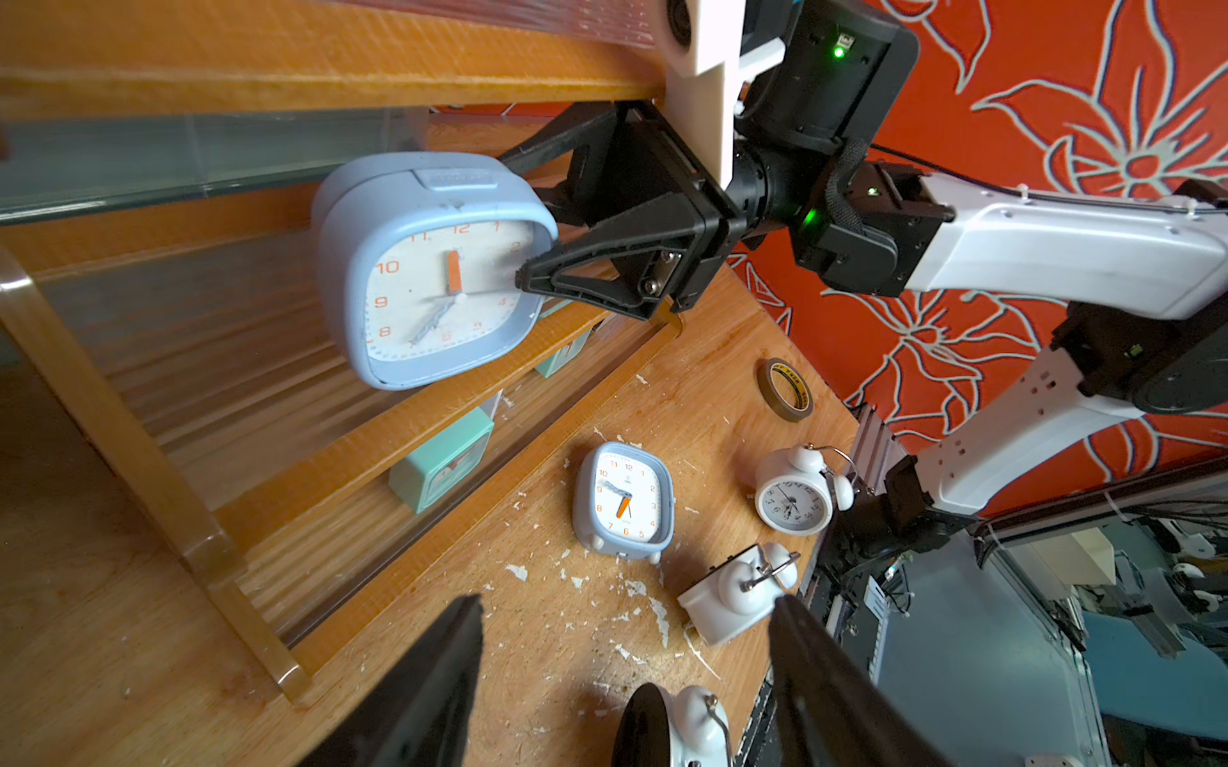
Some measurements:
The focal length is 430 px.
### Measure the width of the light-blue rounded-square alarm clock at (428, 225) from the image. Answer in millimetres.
78

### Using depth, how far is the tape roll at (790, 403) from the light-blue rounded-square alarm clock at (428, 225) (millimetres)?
630

